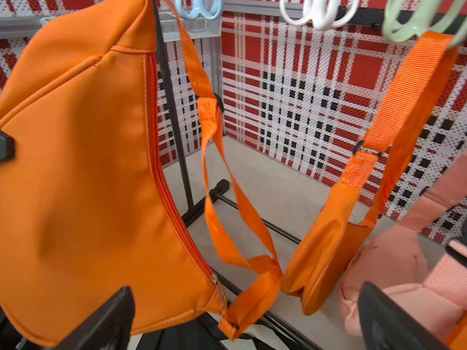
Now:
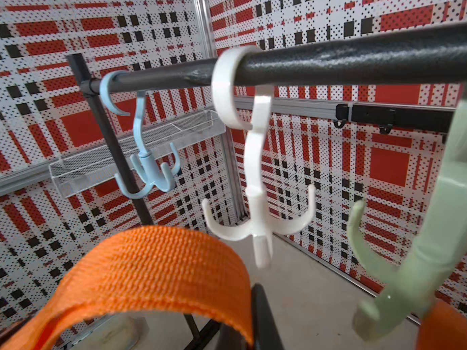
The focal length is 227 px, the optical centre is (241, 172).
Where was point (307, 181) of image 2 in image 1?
[292, 93]
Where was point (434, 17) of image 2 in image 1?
out of view
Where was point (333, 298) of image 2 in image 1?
[301, 190]
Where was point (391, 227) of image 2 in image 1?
[356, 129]
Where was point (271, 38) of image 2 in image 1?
out of view
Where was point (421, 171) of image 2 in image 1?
[389, 74]
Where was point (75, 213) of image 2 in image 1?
hidden
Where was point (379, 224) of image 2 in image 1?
[346, 128]
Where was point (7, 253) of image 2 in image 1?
out of view
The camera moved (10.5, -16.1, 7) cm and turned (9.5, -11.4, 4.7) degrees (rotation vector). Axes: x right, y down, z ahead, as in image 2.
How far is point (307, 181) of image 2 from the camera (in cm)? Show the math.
In image 1: (292, 93)
Lens distortion: small, but non-square pixels can throw off triangulation
Depth by eye ≈ 64.7 cm
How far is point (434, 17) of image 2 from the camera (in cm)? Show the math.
In image 1: out of view, so can't triangulate
Depth by eye ≈ 31.7 cm
